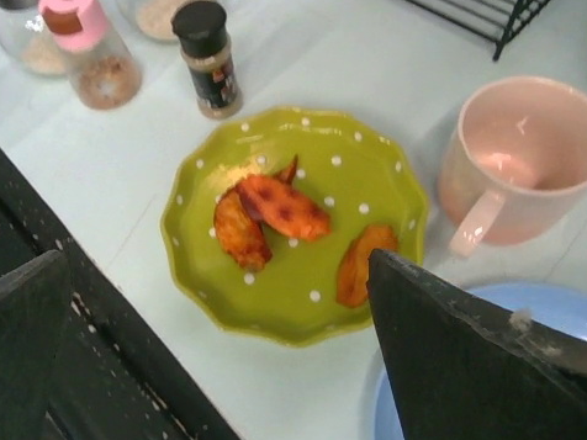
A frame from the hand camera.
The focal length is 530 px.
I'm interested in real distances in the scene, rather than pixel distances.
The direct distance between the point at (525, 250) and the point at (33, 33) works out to 43.7 cm.
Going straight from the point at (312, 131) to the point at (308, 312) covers 15.1 cm.
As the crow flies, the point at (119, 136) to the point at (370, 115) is 22.2 cm.
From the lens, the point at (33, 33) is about 43.8 cm away.
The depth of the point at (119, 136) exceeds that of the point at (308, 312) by 8.3 cm.
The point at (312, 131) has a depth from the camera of 44.1 cm.
